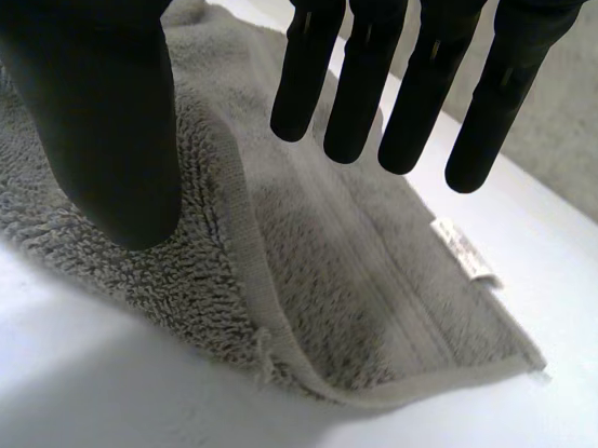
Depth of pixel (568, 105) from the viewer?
51.1cm
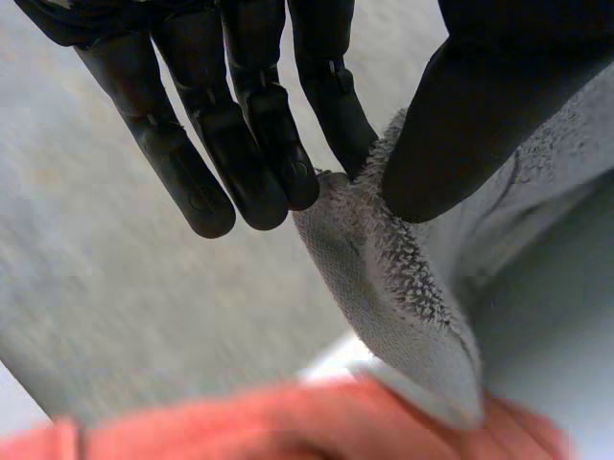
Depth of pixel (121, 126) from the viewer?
48.3cm
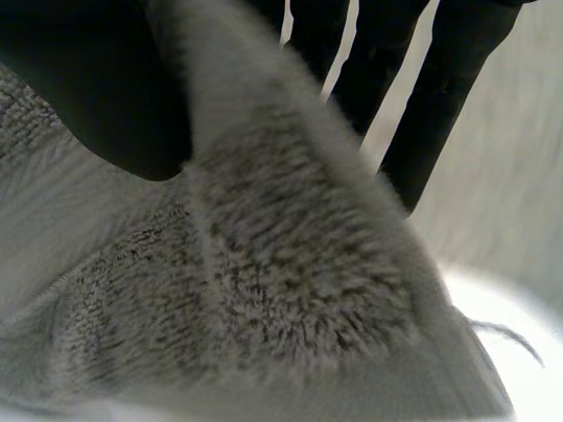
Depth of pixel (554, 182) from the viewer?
58.0cm
